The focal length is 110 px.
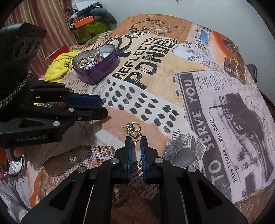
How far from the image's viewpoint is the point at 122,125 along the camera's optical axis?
13.8 centimetres

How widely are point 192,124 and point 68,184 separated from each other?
155 millimetres

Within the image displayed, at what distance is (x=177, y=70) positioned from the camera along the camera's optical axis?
0.546ft

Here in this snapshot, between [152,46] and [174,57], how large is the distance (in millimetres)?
63

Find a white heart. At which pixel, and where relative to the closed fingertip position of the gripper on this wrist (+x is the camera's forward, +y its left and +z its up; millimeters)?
(134, 133), offset (1, 0, 12)

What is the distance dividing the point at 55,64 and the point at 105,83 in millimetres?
489

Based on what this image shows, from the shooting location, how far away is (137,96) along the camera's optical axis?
0.528 ft

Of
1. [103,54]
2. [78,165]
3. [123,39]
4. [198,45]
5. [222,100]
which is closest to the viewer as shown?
[78,165]

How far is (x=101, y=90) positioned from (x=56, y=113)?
10.0 centimetres

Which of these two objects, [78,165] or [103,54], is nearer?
[78,165]

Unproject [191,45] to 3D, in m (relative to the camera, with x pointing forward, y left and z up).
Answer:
(0.316, -0.236, 0.280)

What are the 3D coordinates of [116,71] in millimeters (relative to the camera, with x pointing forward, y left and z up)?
(194, 35, 84)

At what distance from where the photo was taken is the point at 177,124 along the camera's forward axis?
134 mm

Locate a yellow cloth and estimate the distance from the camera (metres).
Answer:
(60, 65), 0.411 metres

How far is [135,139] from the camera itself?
0.127 m

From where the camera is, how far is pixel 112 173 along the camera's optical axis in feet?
0.217

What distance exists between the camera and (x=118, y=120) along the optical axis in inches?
5.61

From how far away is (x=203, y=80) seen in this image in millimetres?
151
